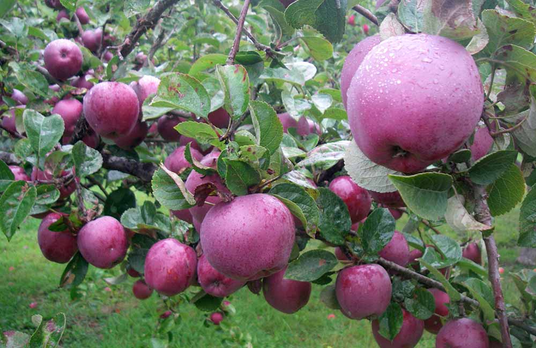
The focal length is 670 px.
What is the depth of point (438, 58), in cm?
40.5
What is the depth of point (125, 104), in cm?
70.9
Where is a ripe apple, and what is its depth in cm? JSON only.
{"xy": [418, 103], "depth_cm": 39.9}
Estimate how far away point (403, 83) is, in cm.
40.3
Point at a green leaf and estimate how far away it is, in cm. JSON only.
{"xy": [424, 193], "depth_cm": 43.6}
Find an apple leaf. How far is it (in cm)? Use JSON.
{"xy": [311, 265], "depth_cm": 60.3}
